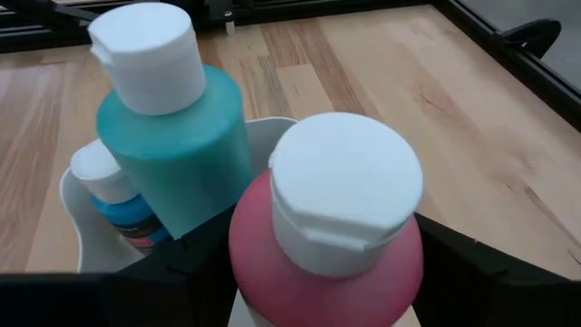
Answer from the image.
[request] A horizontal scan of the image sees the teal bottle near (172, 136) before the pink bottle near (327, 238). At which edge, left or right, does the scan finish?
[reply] right
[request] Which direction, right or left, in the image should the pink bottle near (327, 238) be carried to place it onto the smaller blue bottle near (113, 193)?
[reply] left
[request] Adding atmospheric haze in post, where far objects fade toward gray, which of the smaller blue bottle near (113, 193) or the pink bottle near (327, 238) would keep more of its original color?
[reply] the pink bottle
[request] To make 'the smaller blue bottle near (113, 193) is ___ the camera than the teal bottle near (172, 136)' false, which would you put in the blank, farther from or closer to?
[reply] closer to
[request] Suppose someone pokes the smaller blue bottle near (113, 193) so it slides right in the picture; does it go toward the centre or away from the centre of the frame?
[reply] toward the centre
